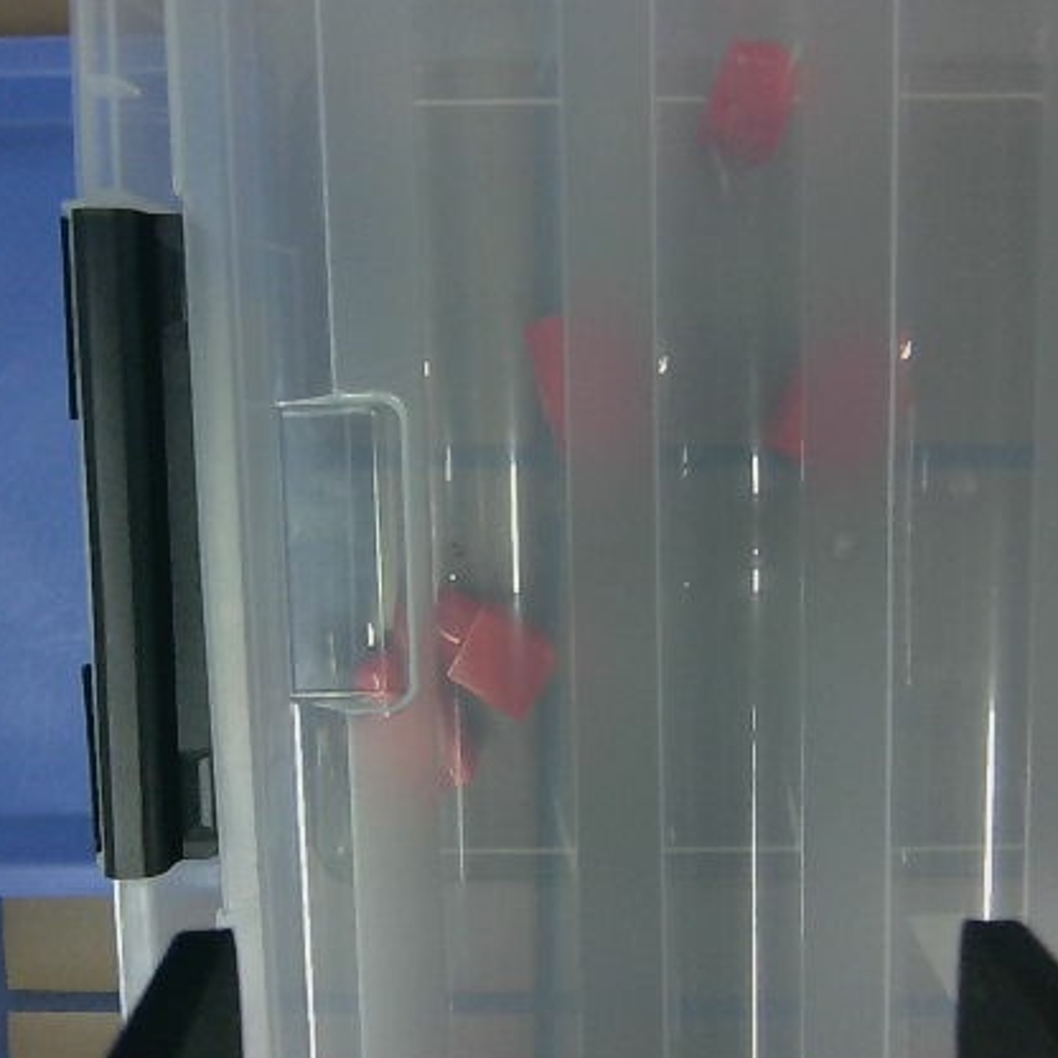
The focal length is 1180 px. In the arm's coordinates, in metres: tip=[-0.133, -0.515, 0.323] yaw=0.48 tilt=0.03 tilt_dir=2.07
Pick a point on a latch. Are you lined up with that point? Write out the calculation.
Latch: pixel (141, 535)
Spot straight below the gripper: (538, 604)
Error right in the picture ≈ -0.106 m
Error up in the picture ≈ 0.046 m
Picture right, in the arm's axes = (cos(yaw), sin(yaw)) = (cos(0.48), sin(0.48)) = (0.887, 0.462)
Picture up, in the arm's axes = (-sin(yaw), cos(yaw)) = (-0.462, 0.887)
Move = error right × picture right + error up × picture up = -0.106 × (0.887, 0.462) + 0.046 × (-0.462, 0.887) = (-0.115, -0.008) m
New position = tip + move = (-0.133, -0.515) + (-0.115, -0.008) = (-0.248, -0.523) m
Distance to move = √((-0.115)² + (-0.008)²) = 0.115 m
Lined up (within 0.02 m)? 0.115 ≥ 0.02, so no
